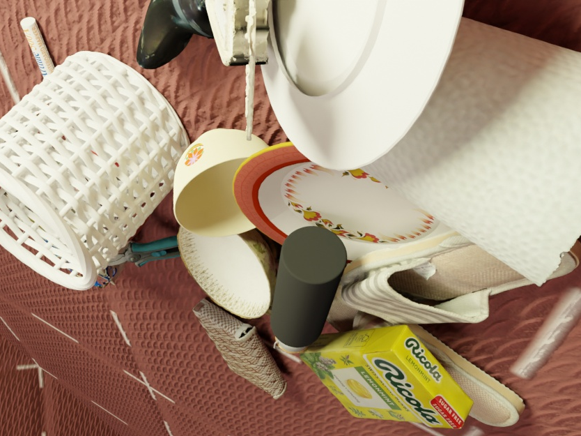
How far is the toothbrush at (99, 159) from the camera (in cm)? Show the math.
Edges: (33, 152), (166, 152)
Real size across the line of sight ≈ 17.5 cm
Size in the image = 166 - 33 = 133 px
Focal length ≈ 640 px
Depth = focal length × real size / size in the image = 640 × 17.5 / 133 = 84.2 cm
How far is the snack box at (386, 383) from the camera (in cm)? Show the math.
Edges: (300, 354), (472, 403)
Real size across the line of sight ≈ 20.3 cm
Size in the image = √((472 - 300)² + (403 - 354)²) = 179 px
Depth = focal length × real size / size in the image = 640 × 20.3 / 179 = 72.6 cm
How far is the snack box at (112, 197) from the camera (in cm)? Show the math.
Edges: (52, 204), (158, 204)
Real size across the line of sight ≈ 14.4 cm
Size in the image = 158 - 52 = 106 px
Depth = focal length × real size / size in the image = 640 × 14.4 / 106 = 86.9 cm
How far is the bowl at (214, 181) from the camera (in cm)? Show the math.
Edges: (220, 128), (220, 237)
Real size across the line of sight ≈ 10.7 cm
Size in the image = 237 - 128 = 109 px
Depth = focal length × real size / size in the image = 640 × 10.7 / 109 = 62.8 cm
